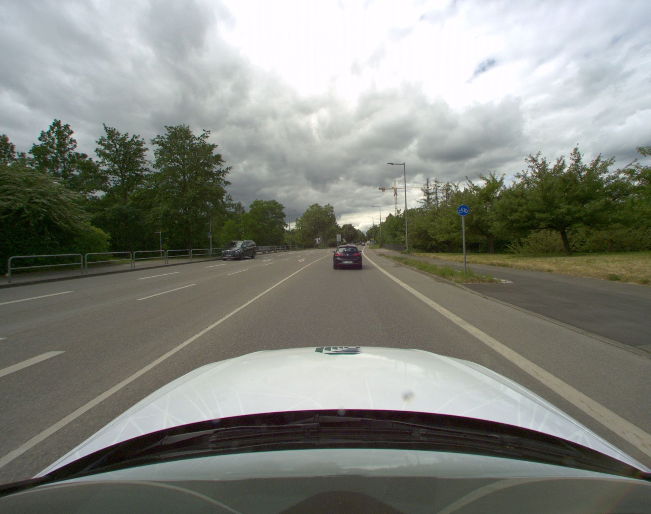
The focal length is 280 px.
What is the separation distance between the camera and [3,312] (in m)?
6.56

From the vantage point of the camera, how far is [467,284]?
356 inches

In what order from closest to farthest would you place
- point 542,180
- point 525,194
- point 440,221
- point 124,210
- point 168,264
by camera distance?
point 542,180 < point 525,194 < point 168,264 < point 440,221 < point 124,210

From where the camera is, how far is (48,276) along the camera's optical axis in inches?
502

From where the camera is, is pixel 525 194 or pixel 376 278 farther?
pixel 525 194

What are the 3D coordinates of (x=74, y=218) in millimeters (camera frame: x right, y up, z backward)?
(-14915, 2290, -16864)

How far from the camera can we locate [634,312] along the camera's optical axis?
515 cm

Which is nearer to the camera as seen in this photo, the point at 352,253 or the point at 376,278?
the point at 376,278

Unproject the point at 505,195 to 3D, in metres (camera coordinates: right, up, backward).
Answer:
(11.38, 3.86, -16.89)

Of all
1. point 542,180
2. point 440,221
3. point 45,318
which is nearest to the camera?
point 45,318

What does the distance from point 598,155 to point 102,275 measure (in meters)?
26.9

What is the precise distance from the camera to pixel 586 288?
23.9ft

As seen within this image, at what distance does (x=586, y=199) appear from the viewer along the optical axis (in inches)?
576

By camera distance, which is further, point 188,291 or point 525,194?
point 525,194

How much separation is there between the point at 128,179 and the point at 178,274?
26323 millimetres

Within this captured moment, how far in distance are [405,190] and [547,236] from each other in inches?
741

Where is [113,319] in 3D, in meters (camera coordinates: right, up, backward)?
(-4.26, -1.23, -5.79)

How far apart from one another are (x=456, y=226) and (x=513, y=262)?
10.4 meters

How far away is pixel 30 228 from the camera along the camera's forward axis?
15.4m

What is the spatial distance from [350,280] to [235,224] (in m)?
56.0

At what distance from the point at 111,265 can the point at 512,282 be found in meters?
22.9

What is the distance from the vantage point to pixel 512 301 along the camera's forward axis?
6.60 m

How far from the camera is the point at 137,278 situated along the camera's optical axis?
41.2 ft
